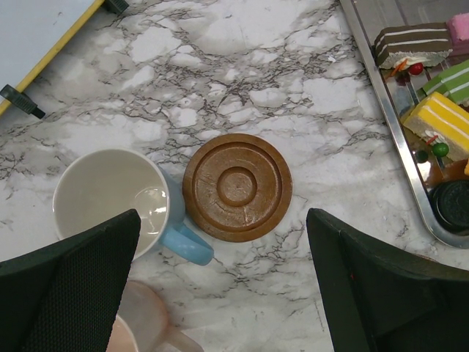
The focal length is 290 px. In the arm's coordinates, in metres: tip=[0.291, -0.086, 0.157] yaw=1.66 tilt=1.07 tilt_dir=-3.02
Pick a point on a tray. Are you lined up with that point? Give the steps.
Tray: pixel (368, 16)
Going straight down, the gripper lands at: (236, 225)
Error right in the picture ≈ 0.149 m
Error up in the picture ≈ 0.231 m
Picture right, in the arm's axes = (cos(yaw), sin(yaw)) = (cos(1.66), sin(1.66)) = (-0.089, 0.996)
Picture up, in the arm's axes = (-sin(yaw), cos(yaw)) = (-0.996, -0.089)
Move = error right × picture right + error up × picture up = 0.149 × (-0.089, 0.996) + 0.231 × (-0.996, -0.089) = (-0.243, 0.128) m
New position = tip + move = (0.291, -0.086) + (-0.243, 0.128) = (0.048, 0.042) m
Distance to move = √((-0.243)² + 0.128²) = 0.275 m
Lined up (within 0.02 m)? 0.275 ≥ 0.02, so no
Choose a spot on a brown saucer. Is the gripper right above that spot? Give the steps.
Brown saucer: pixel (237, 183)
Going straight down, the gripper lands at: (236, 225)
Error right in the picture ≈ 0.001 m
Error up in the picture ≈ 0.042 m
Picture right, in the arm's axes = (cos(yaw), sin(yaw)) = (cos(1.66), sin(1.66)) = (-0.089, 0.996)
Picture up, in the arm's axes = (-sin(yaw), cos(yaw)) = (-0.996, -0.089)
Move = error right × picture right + error up × picture up = 0.001 × (-0.089, 0.996) + 0.042 × (-0.996, -0.089) = (-0.042, -0.003) m
New position = tip + move = (0.291, -0.086) + (-0.042, -0.003) = (0.249, -0.089) m
Distance to move = √((-0.042)² + (-0.003)²) = 0.042 m
Lined up (within 0.02 m)? 0.042 ≥ 0.02, so no
